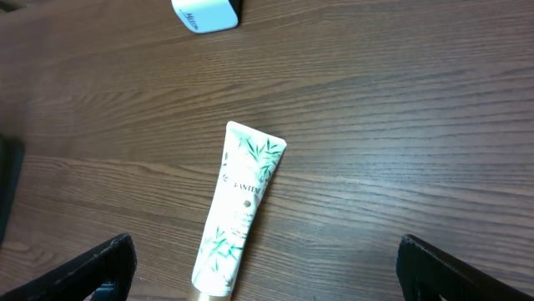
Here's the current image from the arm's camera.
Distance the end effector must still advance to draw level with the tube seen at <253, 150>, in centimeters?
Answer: About 20.4 cm along the axis.
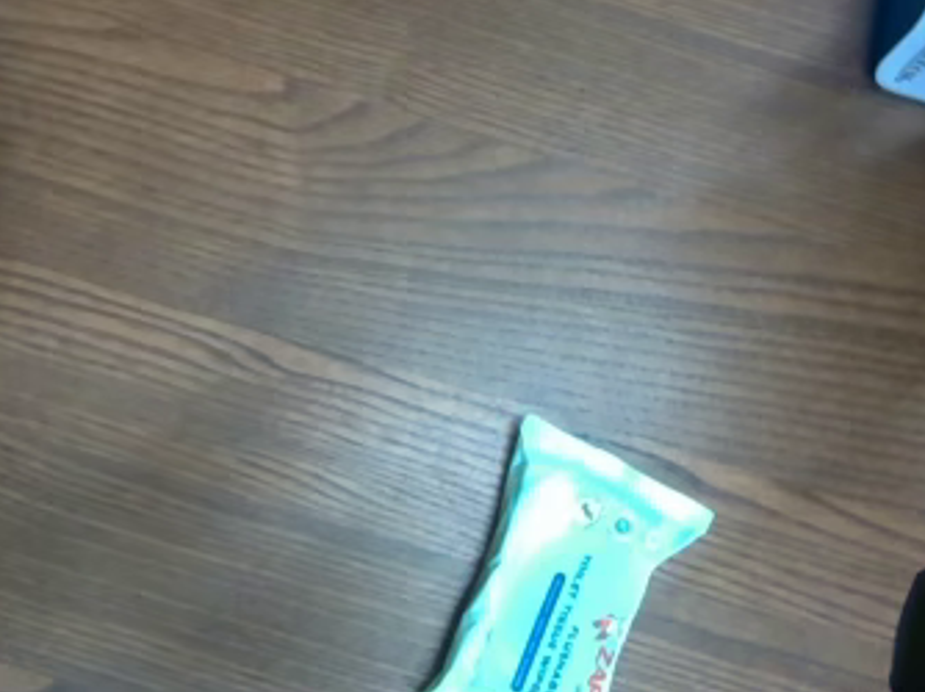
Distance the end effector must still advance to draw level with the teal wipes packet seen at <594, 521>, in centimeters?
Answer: About 22.4 cm along the axis.
